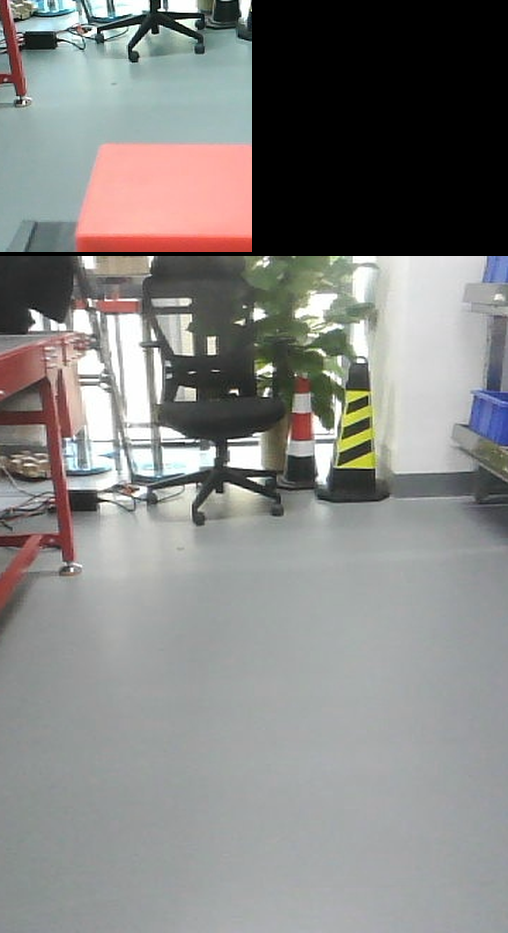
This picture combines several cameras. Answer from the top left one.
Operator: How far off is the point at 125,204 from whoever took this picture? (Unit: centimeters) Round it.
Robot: It's roughly 10 cm from the lens.
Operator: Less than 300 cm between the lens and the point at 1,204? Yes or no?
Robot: Yes
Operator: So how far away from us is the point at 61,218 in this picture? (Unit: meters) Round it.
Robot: 1.81 m or so.
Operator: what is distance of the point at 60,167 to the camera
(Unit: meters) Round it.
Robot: 2.09 m, roughly.
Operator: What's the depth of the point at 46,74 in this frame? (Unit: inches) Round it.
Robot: Depth: 115 in.
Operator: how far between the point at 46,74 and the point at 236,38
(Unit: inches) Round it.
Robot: Just about 42 in.
